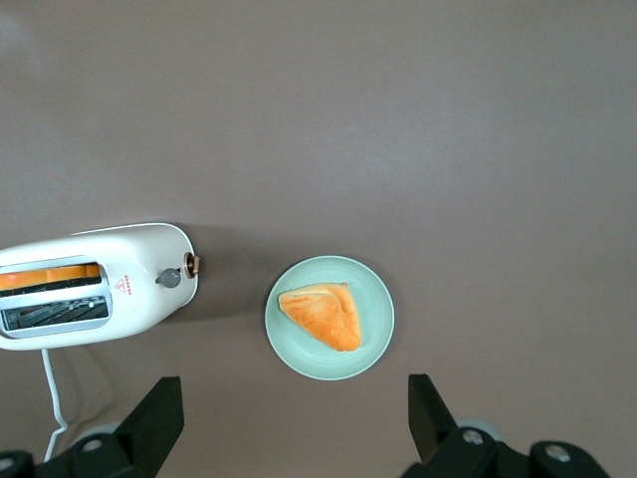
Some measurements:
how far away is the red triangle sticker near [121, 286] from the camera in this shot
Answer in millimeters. It's roughly 448 mm from the lens.
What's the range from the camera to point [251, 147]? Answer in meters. Roughly 0.588 m.
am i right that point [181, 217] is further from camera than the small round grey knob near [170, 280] Yes.
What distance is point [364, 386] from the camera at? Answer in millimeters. About 629 mm.
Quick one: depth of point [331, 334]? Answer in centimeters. About 57.6 cm.
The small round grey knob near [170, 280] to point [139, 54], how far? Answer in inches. About 14.2 in, straight-line.
